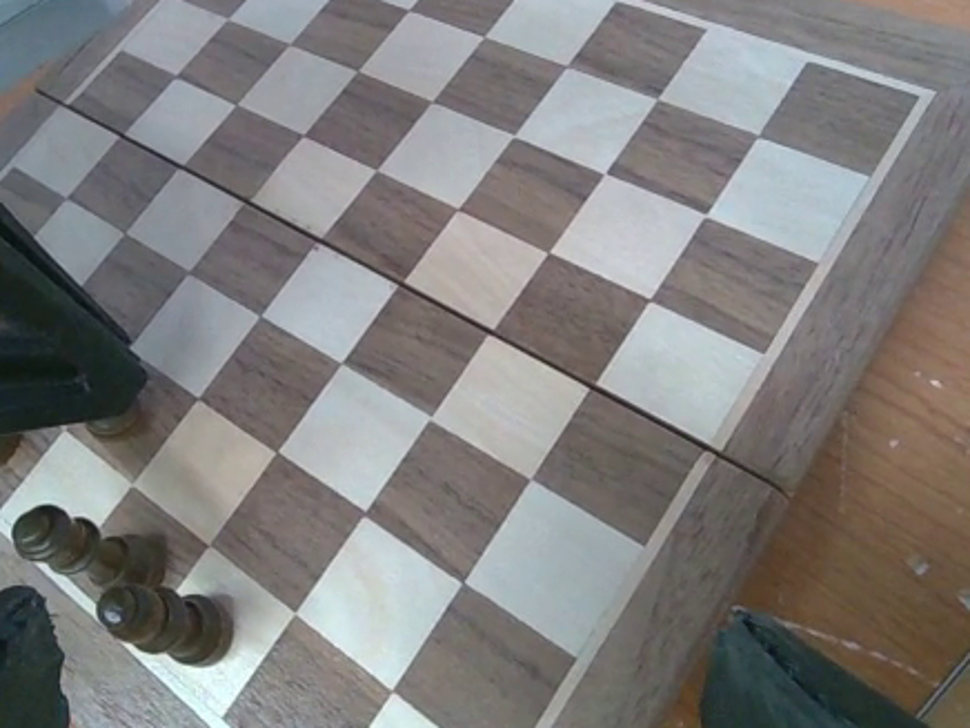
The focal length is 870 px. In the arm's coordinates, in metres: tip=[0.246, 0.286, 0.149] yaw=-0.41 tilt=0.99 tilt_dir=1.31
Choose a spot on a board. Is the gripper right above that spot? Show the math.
Board: at (503, 234)
Going straight down, the gripper lands at: (513, 721)
Offset right in the picture ≈ 0.006 m
Offset up in the picture ≈ 0.126 m
Picture right, in the arm's axes = (cos(yaw), sin(yaw)) = (cos(-0.41), sin(-0.41)) = (0.917, -0.399)
Picture up, in the arm's axes = (-sin(yaw), cos(yaw)) = (0.399, 0.917)
Move = offset right × picture right + offset up × picture up = 0.006 × (0.917, -0.399) + 0.126 × (0.399, 0.917) = (0.056, 0.113) m
Target = tip + move = (0.246, 0.286) + (0.056, 0.113) = (0.302, 0.399) m
Distance to move = √(0.056² + 0.113²) = 0.126 m
Lined up (within 0.02 m)? 0.126 ≥ 0.02, so no
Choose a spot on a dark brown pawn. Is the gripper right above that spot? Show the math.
Dark brown pawn: at (187, 628)
Going straight down, the gripper lands at: (513, 721)
Offset right in the picture ≈ -0.073 m
Offset up in the picture ≈ 0.020 m
Picture right, in the arm's axes = (cos(yaw), sin(yaw)) = (cos(-0.41), sin(-0.41)) = (0.917, -0.399)
Picture up, in the arm's axes = (-sin(yaw), cos(yaw)) = (0.399, 0.917)
Move = offset right × picture right + offset up × picture up = -0.073 × (0.917, -0.399) + 0.020 × (0.399, 0.917) = (-0.059, 0.047) m
Target = tip + move = (0.246, 0.286) + (-0.059, 0.047) = (0.187, 0.333) m
Distance to move = √((-0.059)² + 0.047²) = 0.075 m
Lined up (within 0.02 m)? 0.075 ≥ 0.02, so no
